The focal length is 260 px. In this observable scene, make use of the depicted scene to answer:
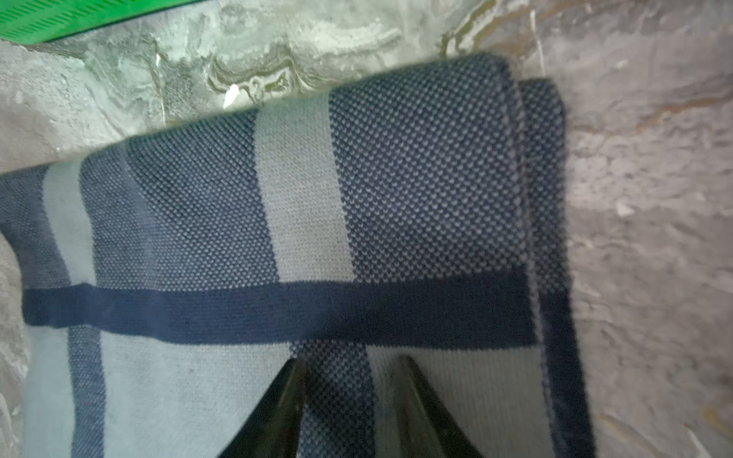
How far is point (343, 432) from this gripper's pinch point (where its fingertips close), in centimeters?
1.9

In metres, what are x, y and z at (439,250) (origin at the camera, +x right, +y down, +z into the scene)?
(0.028, 0.007, 0.085)

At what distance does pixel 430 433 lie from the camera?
2.39 inches

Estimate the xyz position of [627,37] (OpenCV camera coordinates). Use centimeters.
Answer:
(8.8, -5.7, 8.3)

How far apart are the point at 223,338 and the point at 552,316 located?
0.12 metres

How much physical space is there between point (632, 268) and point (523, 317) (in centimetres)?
3.8

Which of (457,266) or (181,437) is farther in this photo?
(181,437)

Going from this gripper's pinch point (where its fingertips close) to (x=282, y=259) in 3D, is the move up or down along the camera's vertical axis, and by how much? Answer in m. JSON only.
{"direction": "up", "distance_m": 0.039}

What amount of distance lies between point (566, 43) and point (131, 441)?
236mm

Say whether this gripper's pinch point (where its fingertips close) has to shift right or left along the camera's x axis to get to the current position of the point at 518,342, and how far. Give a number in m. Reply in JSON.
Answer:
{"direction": "right", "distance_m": 0.052}

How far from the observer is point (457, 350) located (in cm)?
8.6

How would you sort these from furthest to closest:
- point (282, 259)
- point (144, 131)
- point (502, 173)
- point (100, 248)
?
1. point (144, 131)
2. point (100, 248)
3. point (282, 259)
4. point (502, 173)

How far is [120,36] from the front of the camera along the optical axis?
6.20 inches

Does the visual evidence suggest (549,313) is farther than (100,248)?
No

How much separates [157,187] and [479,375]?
0.14m

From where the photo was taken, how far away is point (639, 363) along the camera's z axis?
0.267 ft

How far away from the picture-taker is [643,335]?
0.266 feet

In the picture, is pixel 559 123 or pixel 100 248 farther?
pixel 100 248

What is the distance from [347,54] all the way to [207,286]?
0.11 metres

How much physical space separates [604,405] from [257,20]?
20.3 cm

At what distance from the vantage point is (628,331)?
8.2cm

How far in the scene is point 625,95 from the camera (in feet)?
0.27

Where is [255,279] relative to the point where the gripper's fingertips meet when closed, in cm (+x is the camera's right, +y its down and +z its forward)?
(-4.1, -3.1, 0.8)

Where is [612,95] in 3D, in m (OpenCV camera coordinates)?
(0.085, -0.040, 0.084)

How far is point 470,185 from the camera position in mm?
82

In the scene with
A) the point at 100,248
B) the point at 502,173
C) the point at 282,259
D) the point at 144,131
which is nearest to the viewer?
the point at 502,173

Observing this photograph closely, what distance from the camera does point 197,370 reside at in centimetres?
11.0
